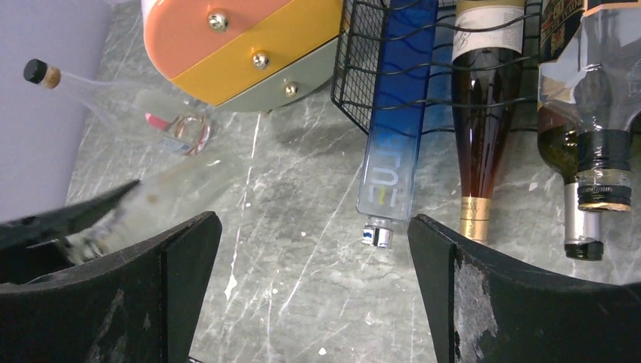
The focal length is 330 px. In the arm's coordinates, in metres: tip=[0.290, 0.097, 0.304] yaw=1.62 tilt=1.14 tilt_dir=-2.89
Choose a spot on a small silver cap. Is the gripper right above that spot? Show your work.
Small silver cap: pixel (377, 236)
Where the gripper would land: (416, 242)
Error right in the picture ≈ -0.033 m
Error up in the picture ≈ 0.006 m
Picture right, in the arm's axes = (cos(yaw), sin(yaw)) = (cos(1.62), sin(1.62)) = (-0.049, 0.999)
Picture up, in the arm's axes = (-sin(yaw), cos(yaw)) = (-0.999, -0.049)
Move = error right × picture right + error up × picture up = -0.033 × (-0.049, 0.999) + 0.006 × (-0.999, -0.049) = (-0.004, -0.033) m
Target = tip + move = (0.290, 0.097) + (-0.004, -0.033) = (0.286, 0.064) m
Length of the move = √((-0.004)² + (-0.033)²) = 0.033 m
Lined up (within 0.02 m)? 0.033 ≥ 0.02, so no
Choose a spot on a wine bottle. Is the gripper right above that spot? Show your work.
Wine bottle: pixel (486, 75)
Where the gripper would land: (416, 242)
Error right in the picture ≈ 0.096 m
Error up in the picture ≈ 0.172 m
Picture right, in the arm's axes = (cos(yaw), sin(yaw)) = (cos(1.62), sin(1.62)) = (-0.049, 0.999)
Picture up, in the arm's axes = (-sin(yaw), cos(yaw)) = (-0.999, -0.049)
Move = error right × picture right + error up × picture up = 0.096 × (-0.049, 0.999) + 0.172 × (-0.999, -0.049) = (-0.177, 0.087) m
Target = tip + move = (0.290, 0.097) + (-0.177, 0.087) = (0.113, 0.184) m
Length of the move = √((-0.177)² + 0.087²) = 0.197 m
Lined up (within 0.02 m)? 0.197 ≥ 0.02, so no
